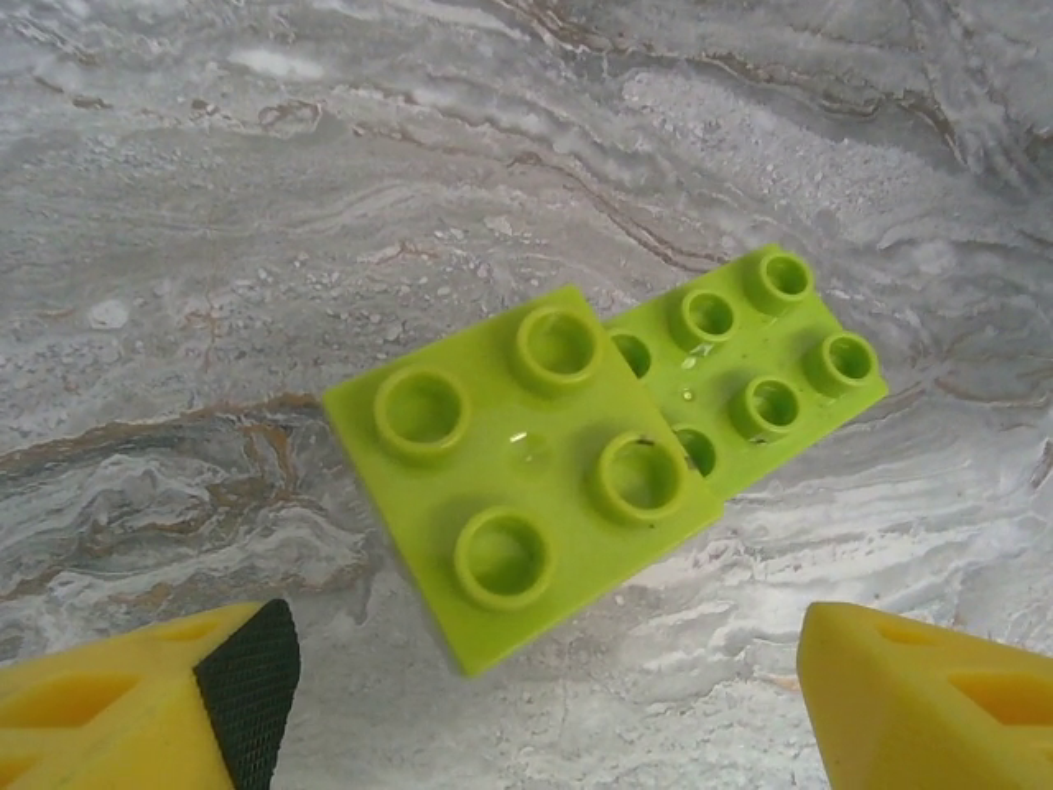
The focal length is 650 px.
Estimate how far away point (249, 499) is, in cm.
17.8
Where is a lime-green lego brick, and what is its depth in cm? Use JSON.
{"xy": [528, 478], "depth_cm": 6.6}
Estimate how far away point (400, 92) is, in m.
0.244
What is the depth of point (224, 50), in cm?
23.5
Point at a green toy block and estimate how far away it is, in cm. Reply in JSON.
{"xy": [751, 369], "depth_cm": 10.0}
